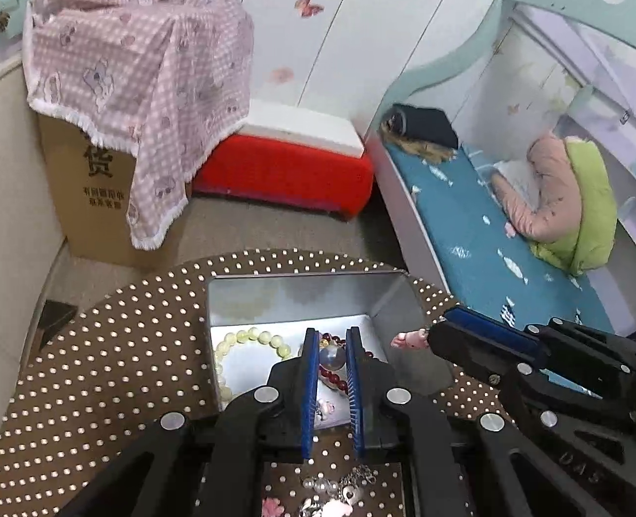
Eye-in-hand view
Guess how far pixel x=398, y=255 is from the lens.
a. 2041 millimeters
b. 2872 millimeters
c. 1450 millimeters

c

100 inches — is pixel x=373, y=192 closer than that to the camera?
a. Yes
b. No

a

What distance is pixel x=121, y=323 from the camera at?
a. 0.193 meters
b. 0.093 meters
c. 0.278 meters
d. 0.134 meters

a

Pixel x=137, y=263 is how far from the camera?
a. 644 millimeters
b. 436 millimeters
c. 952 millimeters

c

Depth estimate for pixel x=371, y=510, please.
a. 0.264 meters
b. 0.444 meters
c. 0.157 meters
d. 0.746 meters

c

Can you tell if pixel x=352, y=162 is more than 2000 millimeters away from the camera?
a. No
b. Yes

a

